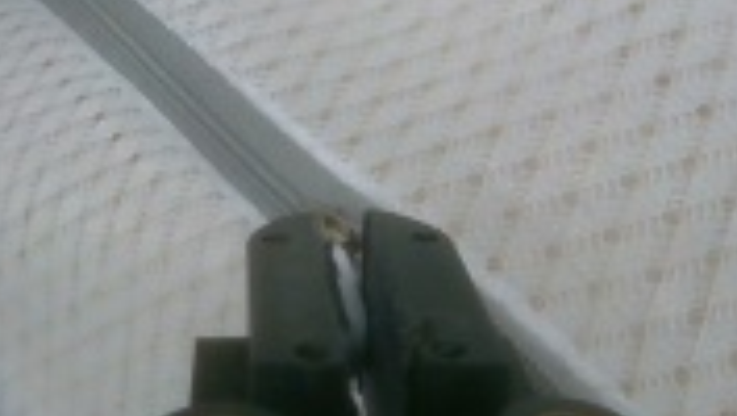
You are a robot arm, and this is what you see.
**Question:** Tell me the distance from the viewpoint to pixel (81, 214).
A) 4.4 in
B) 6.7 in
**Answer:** B)

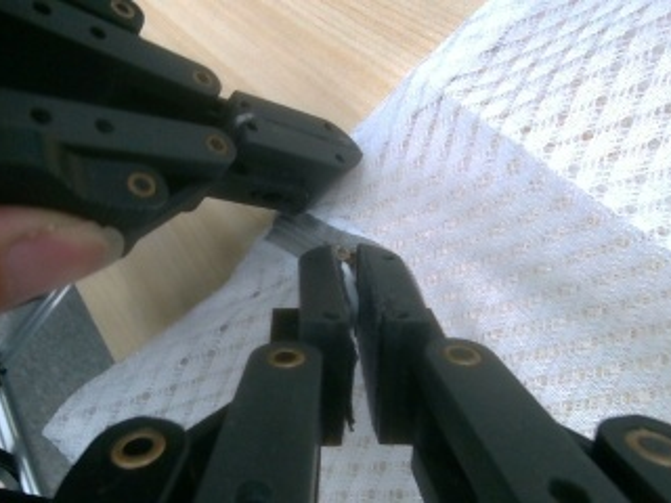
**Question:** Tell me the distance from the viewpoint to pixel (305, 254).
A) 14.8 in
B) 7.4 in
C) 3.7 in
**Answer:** C)

